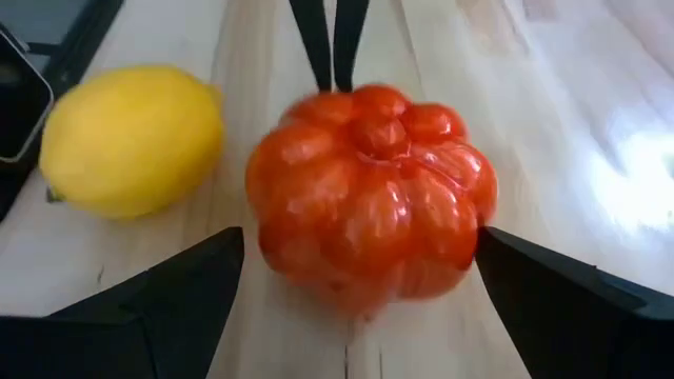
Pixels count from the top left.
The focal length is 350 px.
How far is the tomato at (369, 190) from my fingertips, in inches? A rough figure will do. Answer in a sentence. The gap between the jaw tips and the tomato at (369, 190) is about 1 inch.
